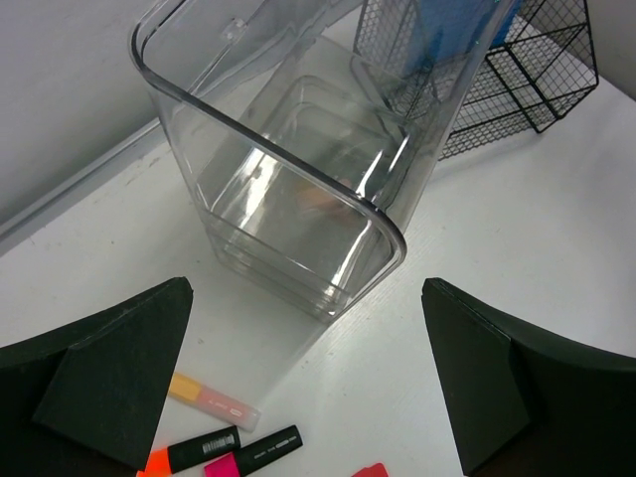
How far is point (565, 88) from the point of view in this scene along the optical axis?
0.67 meters

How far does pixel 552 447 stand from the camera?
69 millimetres

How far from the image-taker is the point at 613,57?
0.71 meters

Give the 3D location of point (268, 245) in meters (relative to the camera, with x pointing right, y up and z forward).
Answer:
(-0.045, -0.002, 0.335)

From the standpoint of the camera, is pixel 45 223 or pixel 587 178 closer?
pixel 45 223

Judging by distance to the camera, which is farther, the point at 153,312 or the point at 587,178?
the point at 587,178

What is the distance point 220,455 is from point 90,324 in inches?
14.86

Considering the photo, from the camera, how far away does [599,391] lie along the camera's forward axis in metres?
0.06

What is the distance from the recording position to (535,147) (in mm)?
624

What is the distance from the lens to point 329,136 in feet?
1.74

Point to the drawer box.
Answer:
[299, 190]

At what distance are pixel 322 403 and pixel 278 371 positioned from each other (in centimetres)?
6.3

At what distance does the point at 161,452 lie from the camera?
0.40m

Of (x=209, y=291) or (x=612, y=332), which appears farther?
(x=612, y=332)

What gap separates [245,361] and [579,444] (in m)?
0.43

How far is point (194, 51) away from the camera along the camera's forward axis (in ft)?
0.66

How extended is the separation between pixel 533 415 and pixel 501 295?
0.50 m

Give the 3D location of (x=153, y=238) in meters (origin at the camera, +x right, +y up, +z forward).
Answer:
(-0.212, 0.006, 0.489)
